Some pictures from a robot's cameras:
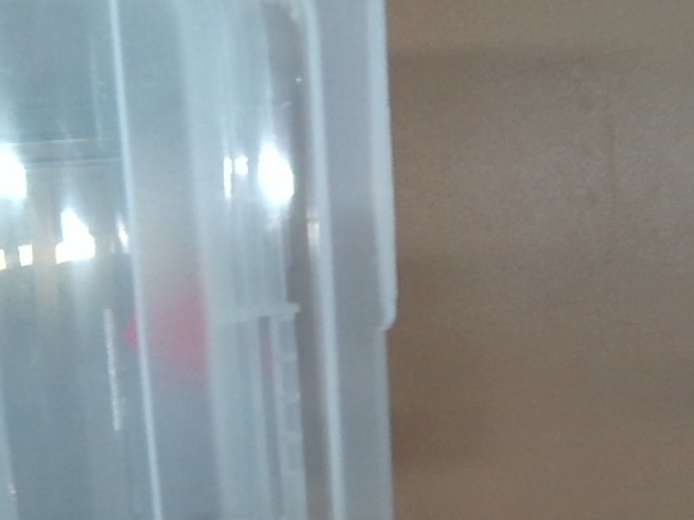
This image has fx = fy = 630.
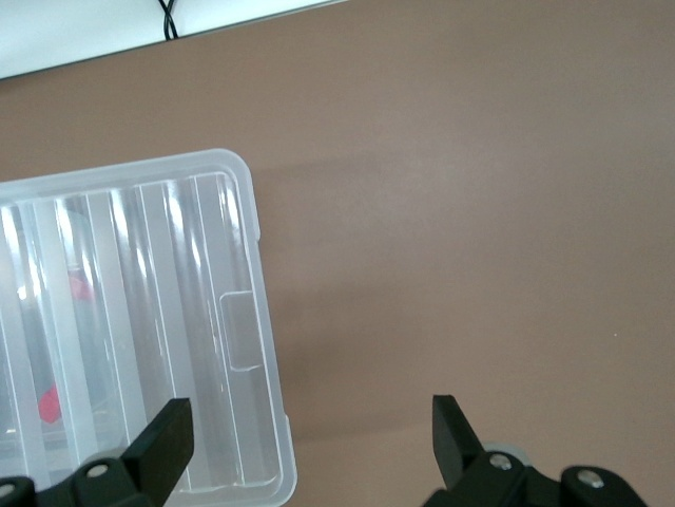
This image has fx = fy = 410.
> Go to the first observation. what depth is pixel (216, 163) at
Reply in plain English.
Maybe 308 millimetres.
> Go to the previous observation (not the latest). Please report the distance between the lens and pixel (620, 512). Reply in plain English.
Depth: 305 millimetres.
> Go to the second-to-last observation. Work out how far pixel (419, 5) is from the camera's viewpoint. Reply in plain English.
Looks like 306 millimetres.
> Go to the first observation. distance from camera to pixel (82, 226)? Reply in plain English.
Close to 315 millimetres.
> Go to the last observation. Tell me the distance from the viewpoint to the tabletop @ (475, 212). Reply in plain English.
The camera is 600 millimetres from the tabletop @ (475, 212).
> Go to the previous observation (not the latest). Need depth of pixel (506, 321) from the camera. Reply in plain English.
It's 307 millimetres away.
